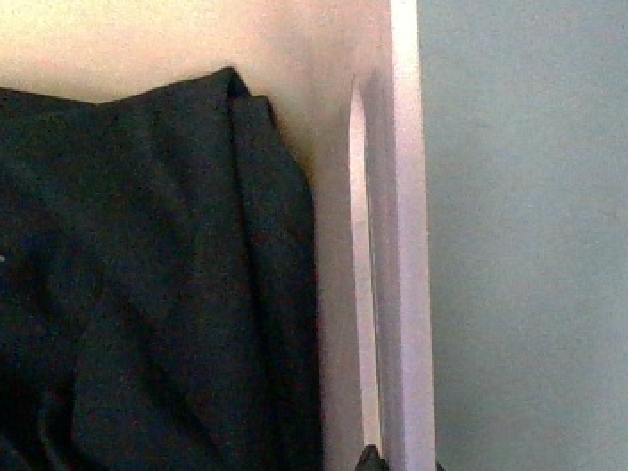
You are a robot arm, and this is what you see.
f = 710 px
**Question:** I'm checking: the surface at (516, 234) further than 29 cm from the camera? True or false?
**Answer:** True.

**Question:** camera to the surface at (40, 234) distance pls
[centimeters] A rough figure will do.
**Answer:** 24 cm, roughly.

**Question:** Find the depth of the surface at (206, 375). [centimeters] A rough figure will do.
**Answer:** Looks like 20 cm.

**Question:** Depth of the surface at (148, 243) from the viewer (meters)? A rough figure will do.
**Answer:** The depth is 0.22 m.

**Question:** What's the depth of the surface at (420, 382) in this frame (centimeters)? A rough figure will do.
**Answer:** About 8 cm from the camera.

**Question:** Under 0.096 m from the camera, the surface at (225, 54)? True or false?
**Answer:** False.

